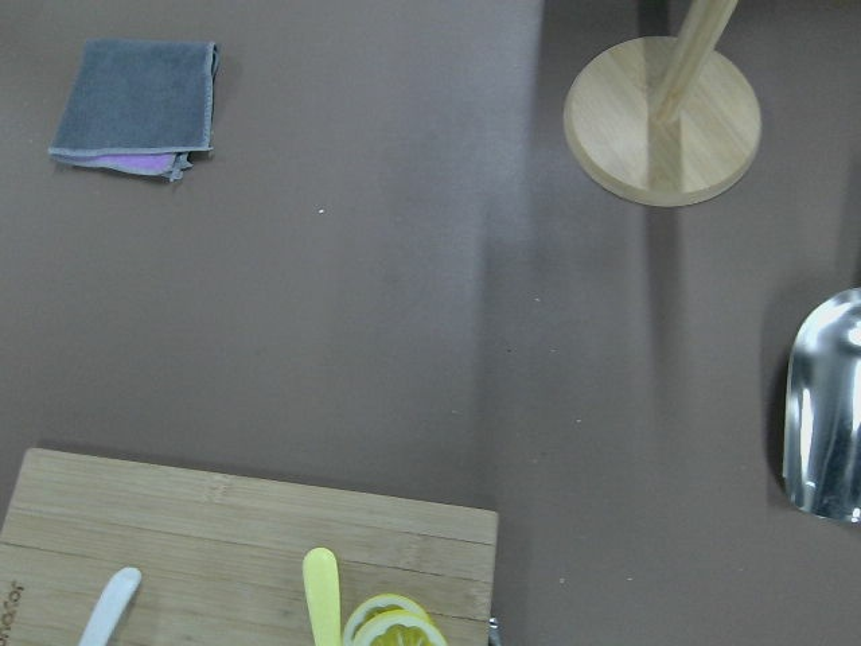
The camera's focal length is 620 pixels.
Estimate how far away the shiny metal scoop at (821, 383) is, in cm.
39.2
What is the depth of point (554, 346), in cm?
44.4
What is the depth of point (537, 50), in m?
0.522
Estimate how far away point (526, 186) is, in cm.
48.5
